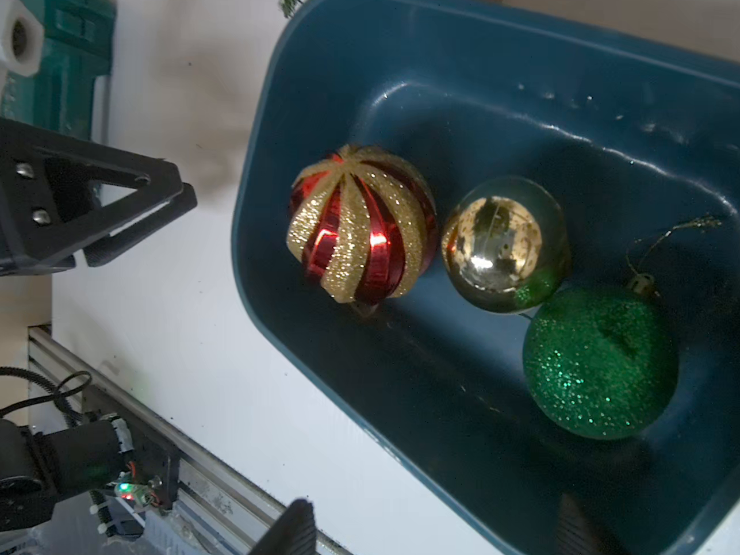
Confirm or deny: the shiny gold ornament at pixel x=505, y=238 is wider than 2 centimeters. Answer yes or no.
Yes.
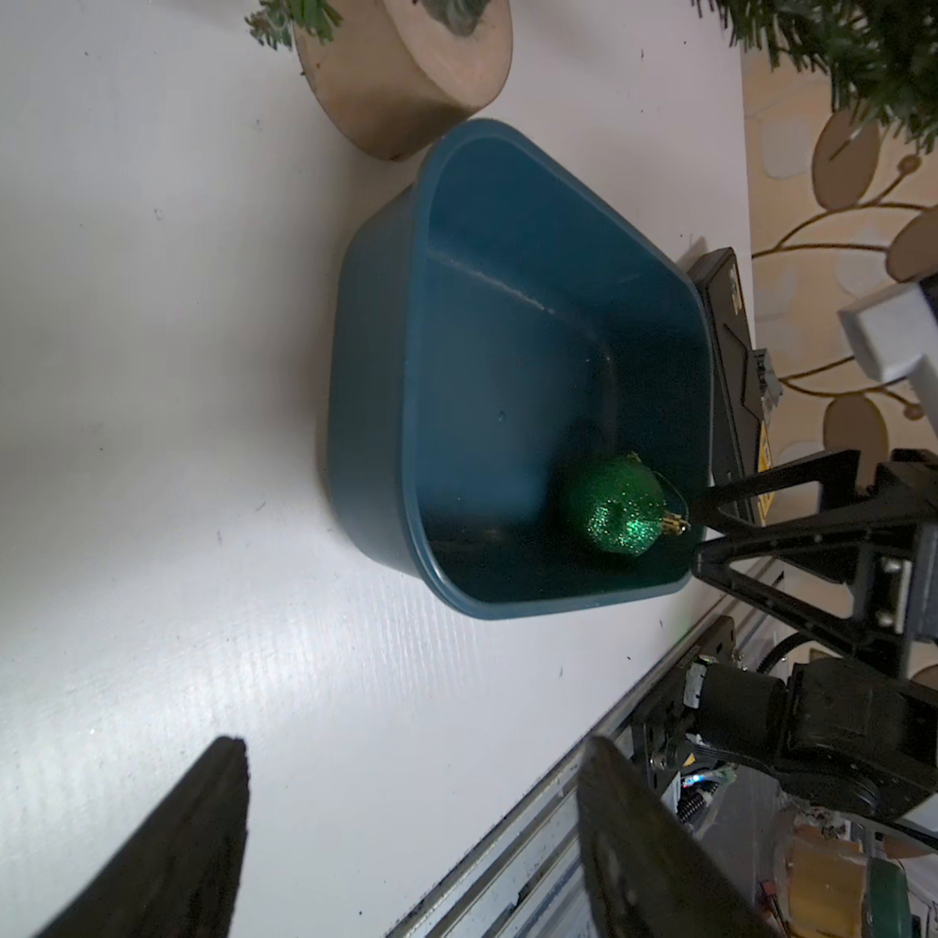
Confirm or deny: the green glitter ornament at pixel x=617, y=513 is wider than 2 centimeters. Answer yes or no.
Yes.
